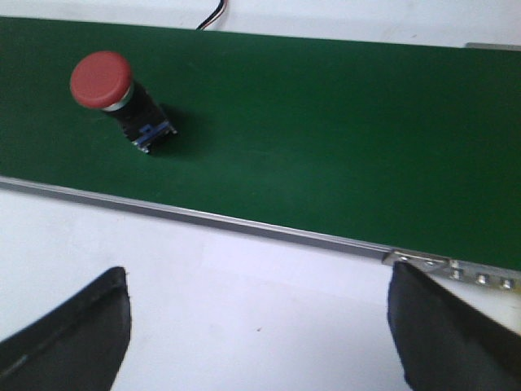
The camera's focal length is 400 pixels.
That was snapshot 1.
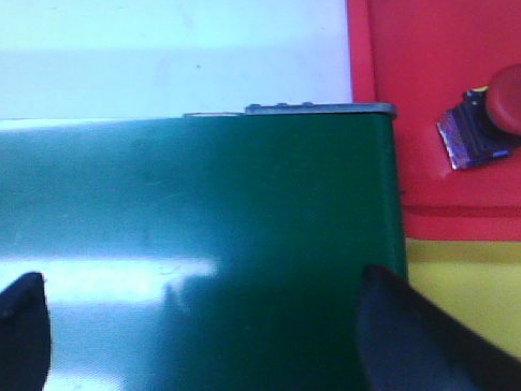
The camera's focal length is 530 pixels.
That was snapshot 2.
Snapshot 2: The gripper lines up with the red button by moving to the right.
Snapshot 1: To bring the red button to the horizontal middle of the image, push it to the right.
